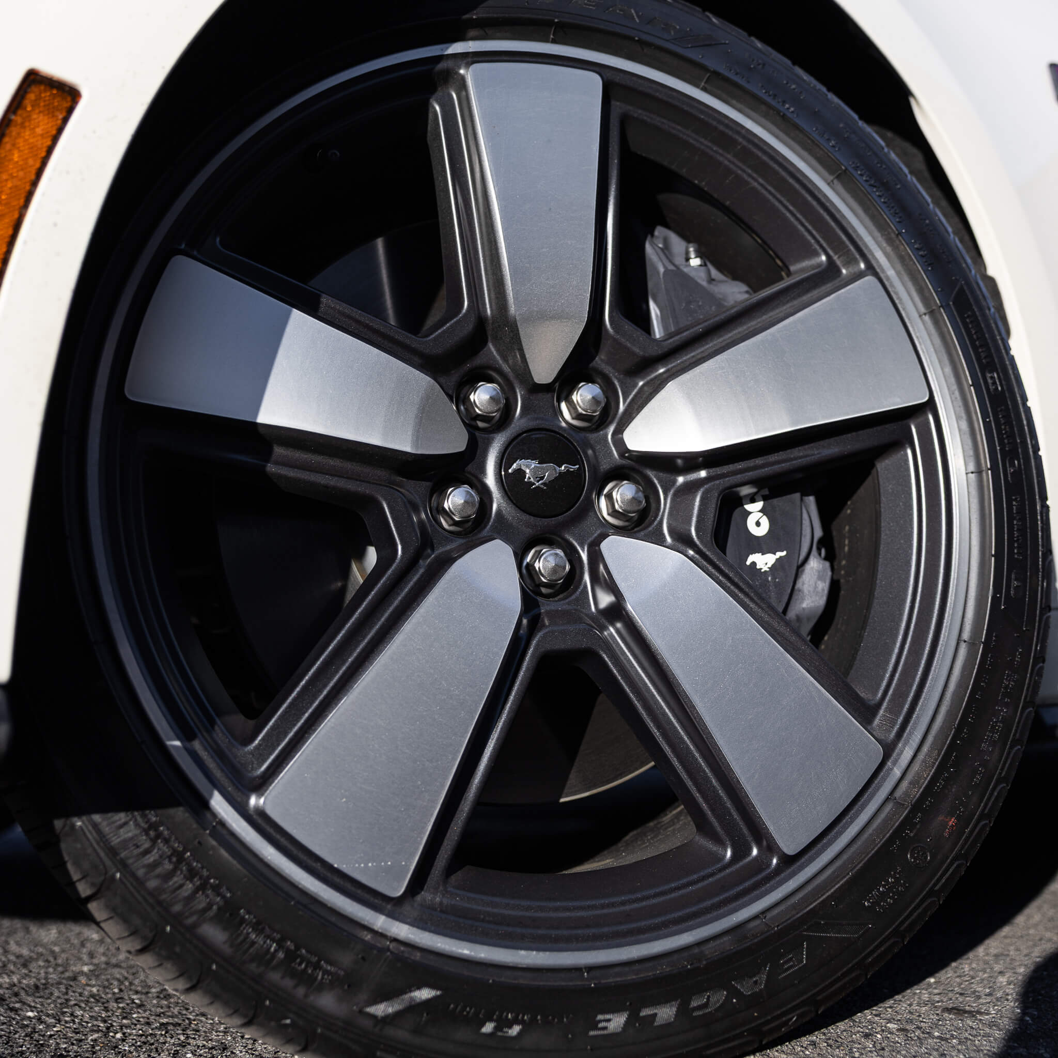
Q1. Depth of the wheel rim lip from the viewer?
A1. approximately 31.3 inches

Q2. Would the wheel rim lip make it through a 40 inches-wide passage?
A2. yes

Q3. Quick check: width of the machined silver spoke seen at (402,728)?
A3. approximately 2.7 inches

Q4. Give me a length estimate for the mustang pony logo seen at (540,471).
A4. approximately 1.6 inches

Q5. Please check if the wheel center cap's width goes beyond 1 inch.
A5. yes

Q6. Looking at this picture, how long is the machined silver spoke seen at (402,728)?
A6. approximately 7.4 inches

